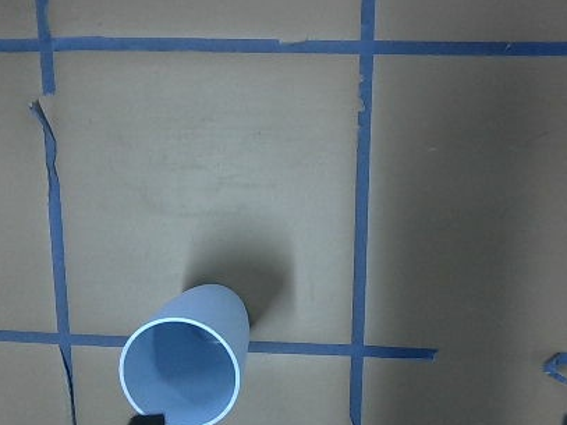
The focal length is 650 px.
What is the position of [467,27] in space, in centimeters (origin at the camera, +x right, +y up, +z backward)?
(13.1, 13.2, -45.4)

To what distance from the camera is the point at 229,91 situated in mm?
481

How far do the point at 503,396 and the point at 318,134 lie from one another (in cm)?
25.7

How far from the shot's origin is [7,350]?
54.9 cm

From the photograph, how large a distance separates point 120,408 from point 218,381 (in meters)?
0.129

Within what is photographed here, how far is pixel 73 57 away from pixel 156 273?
0.177 m

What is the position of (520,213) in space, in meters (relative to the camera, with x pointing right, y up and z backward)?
(0.178, -0.001, -0.480)

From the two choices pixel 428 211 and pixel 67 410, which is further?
pixel 67 410

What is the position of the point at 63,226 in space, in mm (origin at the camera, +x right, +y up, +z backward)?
(-174, -11, -519)

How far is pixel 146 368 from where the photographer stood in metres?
0.454

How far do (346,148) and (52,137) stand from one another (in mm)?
226

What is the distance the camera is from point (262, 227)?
1.650ft

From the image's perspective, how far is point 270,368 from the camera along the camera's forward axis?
1.736ft

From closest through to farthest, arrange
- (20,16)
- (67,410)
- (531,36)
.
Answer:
(531,36), (20,16), (67,410)

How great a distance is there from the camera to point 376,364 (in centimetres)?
51.9

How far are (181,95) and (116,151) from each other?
6.8cm

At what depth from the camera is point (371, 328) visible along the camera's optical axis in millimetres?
512

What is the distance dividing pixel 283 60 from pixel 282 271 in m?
0.162

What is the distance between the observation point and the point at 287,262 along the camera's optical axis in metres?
0.507

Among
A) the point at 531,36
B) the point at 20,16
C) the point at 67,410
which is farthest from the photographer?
the point at 67,410

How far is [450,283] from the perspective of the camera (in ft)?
1.632
